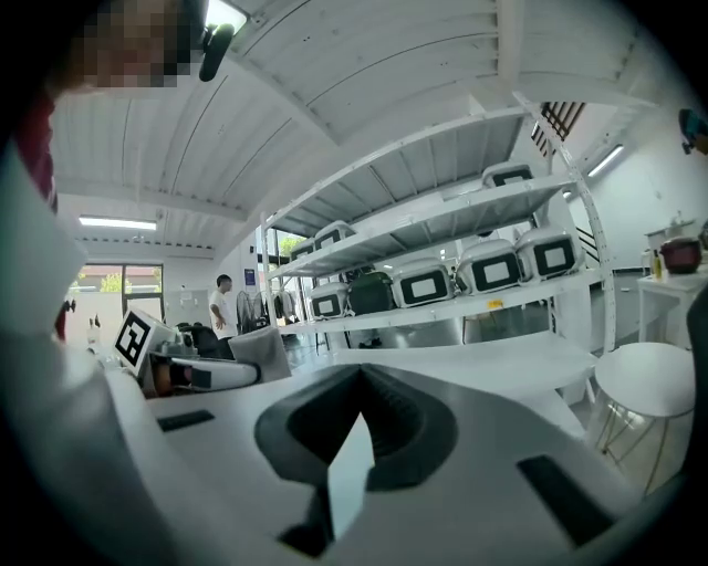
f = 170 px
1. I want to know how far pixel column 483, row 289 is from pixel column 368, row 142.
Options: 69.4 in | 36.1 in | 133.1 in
69.4 in
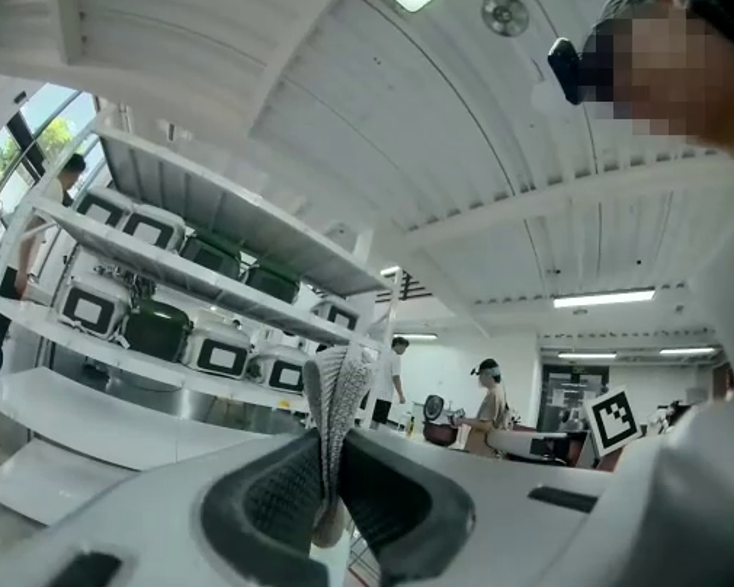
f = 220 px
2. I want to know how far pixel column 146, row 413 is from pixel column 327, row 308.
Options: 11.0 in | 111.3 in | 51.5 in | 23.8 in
51.5 in
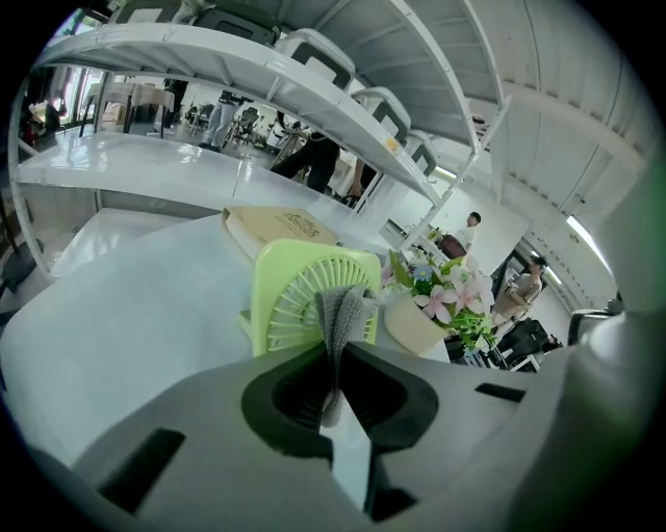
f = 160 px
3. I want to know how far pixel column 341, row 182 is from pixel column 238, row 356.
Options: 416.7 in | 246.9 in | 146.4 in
146.4 in
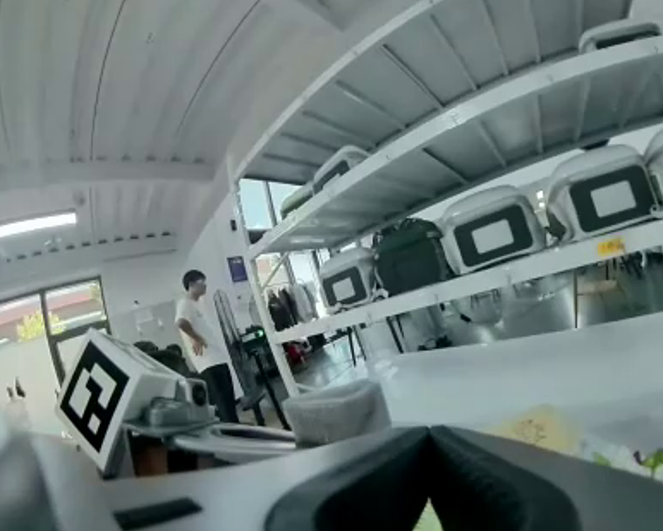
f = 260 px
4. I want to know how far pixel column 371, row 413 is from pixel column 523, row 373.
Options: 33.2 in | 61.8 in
33.2 in
